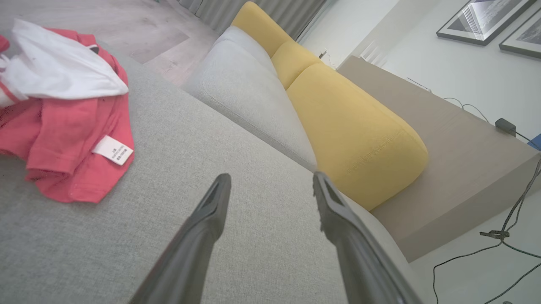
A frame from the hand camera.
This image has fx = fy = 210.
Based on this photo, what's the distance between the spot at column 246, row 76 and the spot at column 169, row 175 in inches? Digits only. 30.6
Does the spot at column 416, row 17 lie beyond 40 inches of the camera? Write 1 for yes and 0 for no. 1
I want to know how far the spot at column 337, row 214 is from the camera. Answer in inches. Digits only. 3.1
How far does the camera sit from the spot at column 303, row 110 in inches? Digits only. 50.0
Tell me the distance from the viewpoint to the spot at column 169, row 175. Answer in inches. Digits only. 9.9
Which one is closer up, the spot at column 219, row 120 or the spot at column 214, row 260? spot at column 214, row 260
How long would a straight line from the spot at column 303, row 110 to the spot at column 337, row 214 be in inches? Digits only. 49.2
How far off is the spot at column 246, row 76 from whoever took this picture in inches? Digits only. 36.2
